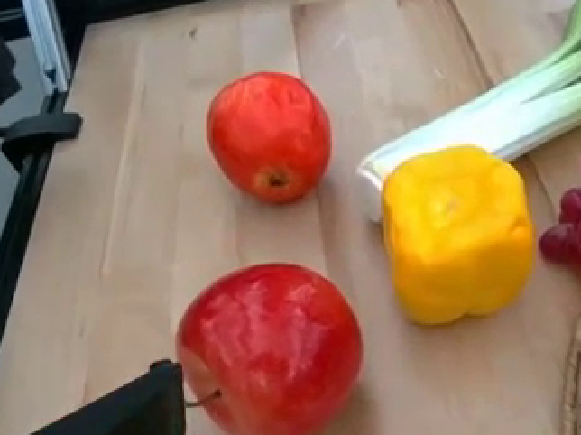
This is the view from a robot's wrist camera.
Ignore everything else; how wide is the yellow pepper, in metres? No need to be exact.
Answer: Around 0.06m.
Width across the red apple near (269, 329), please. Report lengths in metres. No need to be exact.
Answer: Around 0.07m.
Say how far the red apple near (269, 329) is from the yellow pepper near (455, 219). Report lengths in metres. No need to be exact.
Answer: Around 0.09m.
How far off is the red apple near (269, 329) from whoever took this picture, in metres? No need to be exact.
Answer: Around 0.24m.
